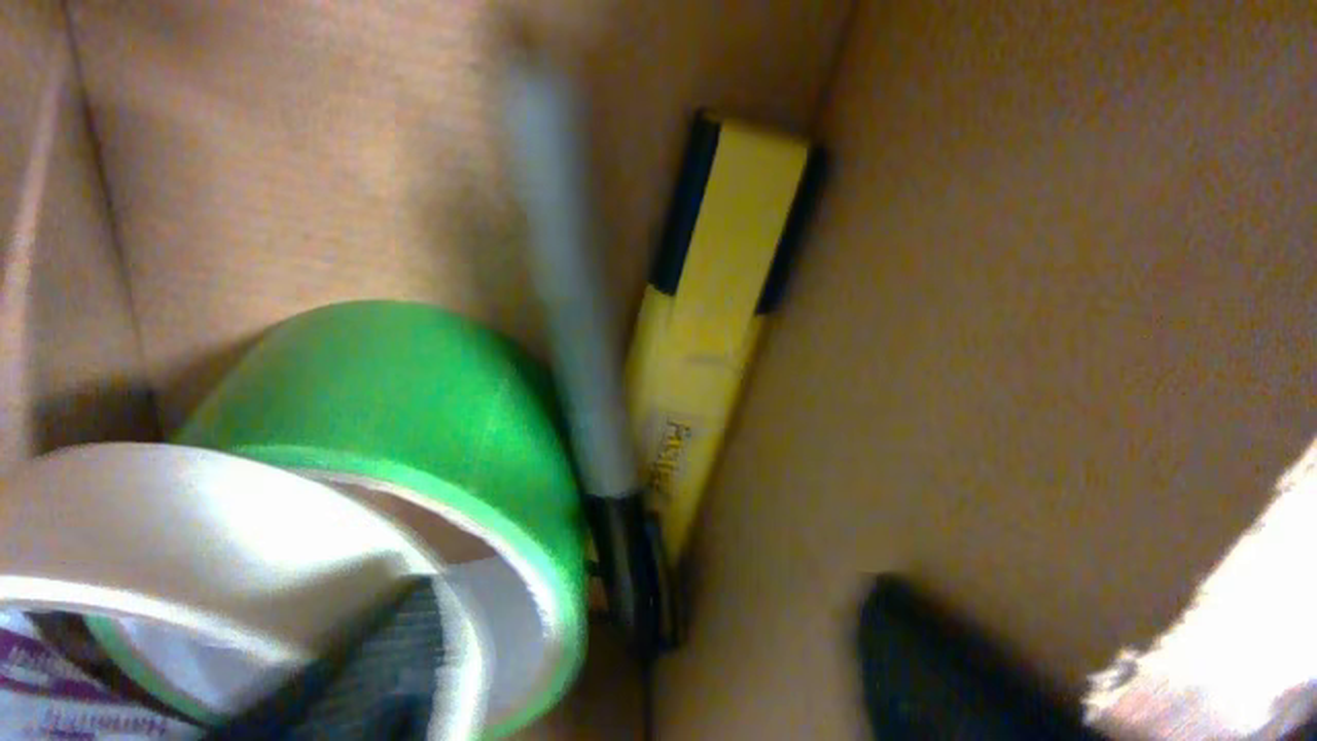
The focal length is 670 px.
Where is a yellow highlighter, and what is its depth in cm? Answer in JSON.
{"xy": [752, 167], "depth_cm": 11.4}
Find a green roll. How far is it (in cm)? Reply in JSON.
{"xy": [381, 398], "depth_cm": 11.0}
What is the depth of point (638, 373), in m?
0.14
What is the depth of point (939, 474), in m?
0.08
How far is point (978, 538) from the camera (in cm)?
7.1
